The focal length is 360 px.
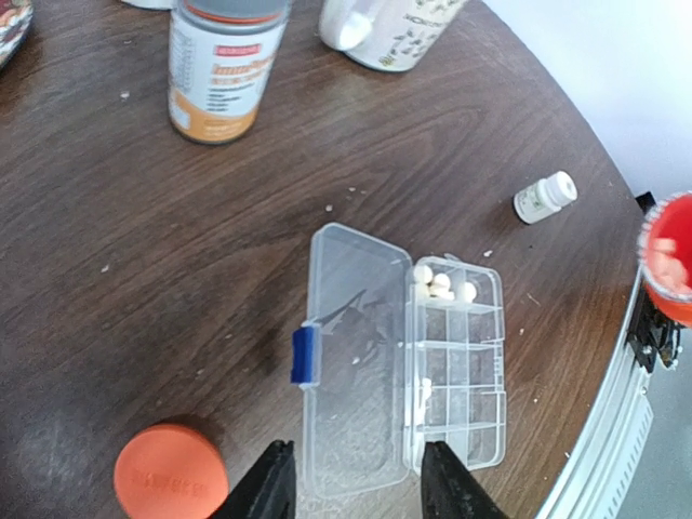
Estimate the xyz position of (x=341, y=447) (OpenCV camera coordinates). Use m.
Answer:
(-0.008, 0.093, 0.177)

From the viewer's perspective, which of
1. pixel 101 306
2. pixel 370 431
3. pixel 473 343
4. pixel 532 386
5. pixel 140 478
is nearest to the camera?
pixel 140 478

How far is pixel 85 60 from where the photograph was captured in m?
0.172

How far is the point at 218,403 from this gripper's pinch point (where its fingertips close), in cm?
9.5

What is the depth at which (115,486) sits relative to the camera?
4.95 inches

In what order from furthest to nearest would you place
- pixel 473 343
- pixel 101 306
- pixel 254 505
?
pixel 473 343 > pixel 101 306 > pixel 254 505

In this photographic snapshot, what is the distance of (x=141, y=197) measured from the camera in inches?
6.70

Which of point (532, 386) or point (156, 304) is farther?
point (532, 386)

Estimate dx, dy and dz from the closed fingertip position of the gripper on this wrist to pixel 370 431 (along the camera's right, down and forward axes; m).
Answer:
(0.007, 0.035, 0.093)

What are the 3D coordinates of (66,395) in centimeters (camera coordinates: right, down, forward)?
(-13.7, 5.9, 12.9)

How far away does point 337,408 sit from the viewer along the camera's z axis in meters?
0.181

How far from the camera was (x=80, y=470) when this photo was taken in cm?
12.1

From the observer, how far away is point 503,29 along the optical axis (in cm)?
41.5

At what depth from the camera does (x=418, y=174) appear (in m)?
0.252

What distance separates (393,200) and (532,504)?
0.818ft

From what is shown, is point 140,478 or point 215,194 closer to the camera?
point 140,478

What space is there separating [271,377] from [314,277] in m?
0.056

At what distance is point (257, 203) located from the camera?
0.197 meters

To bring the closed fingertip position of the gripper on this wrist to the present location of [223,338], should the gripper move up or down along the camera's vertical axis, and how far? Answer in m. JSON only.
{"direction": "up", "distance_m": 0.019}

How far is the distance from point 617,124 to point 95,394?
2.257 ft

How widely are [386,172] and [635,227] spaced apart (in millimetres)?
408

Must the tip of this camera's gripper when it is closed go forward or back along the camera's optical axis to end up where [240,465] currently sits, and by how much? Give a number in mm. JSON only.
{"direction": "forward", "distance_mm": 61}

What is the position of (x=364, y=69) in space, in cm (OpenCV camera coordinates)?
(0.8, -16.2, 26.5)

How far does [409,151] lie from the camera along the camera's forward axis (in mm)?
255

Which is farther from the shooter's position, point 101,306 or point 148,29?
point 148,29

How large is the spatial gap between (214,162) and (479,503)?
0.202 m

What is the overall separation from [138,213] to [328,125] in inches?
5.27
